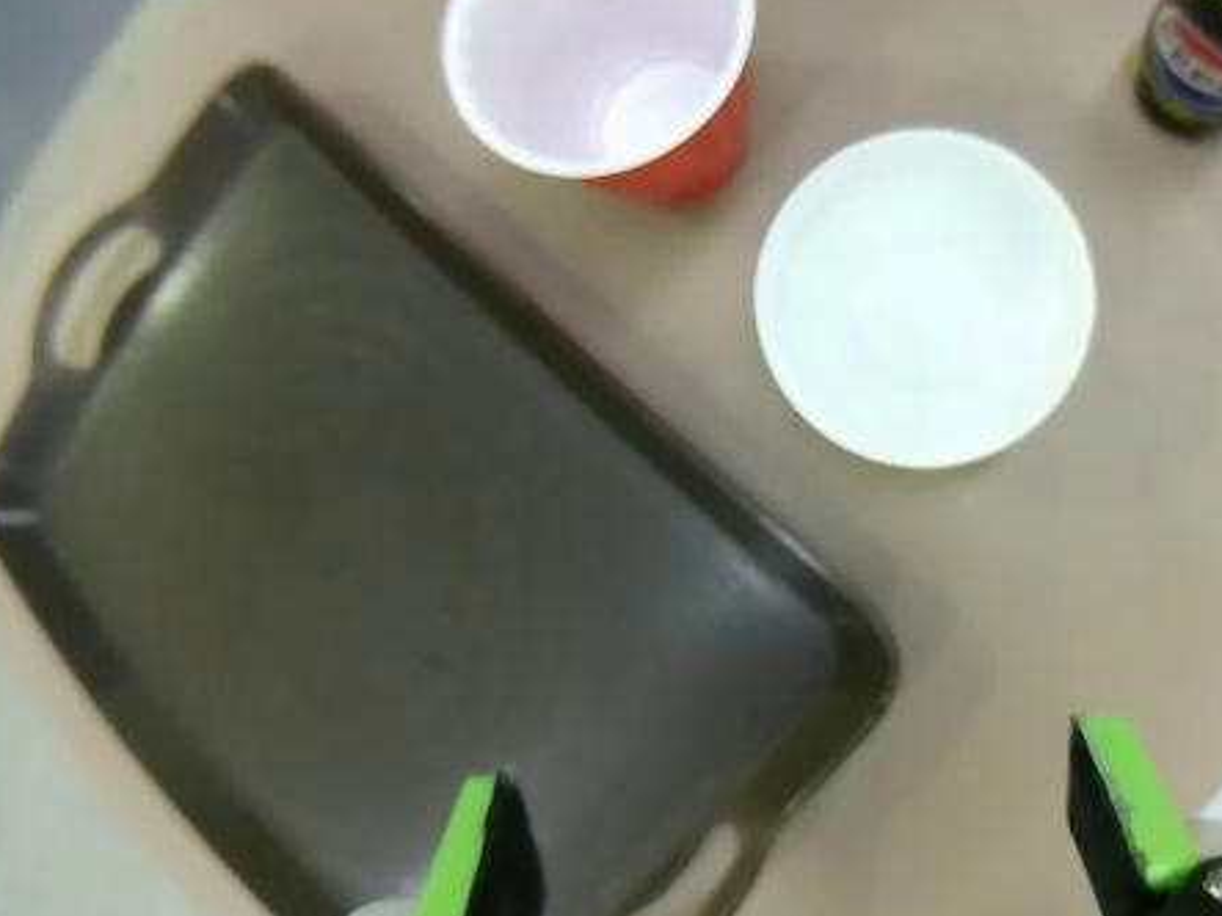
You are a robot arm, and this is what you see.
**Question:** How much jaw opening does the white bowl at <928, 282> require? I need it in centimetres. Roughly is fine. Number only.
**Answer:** 11

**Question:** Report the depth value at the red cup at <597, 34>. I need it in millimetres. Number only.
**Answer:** 360

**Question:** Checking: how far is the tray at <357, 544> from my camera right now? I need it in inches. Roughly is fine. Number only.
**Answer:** 15

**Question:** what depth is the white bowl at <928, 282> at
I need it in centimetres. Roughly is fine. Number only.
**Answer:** 34

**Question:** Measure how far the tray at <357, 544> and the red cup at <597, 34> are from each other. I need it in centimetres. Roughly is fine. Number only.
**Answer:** 23

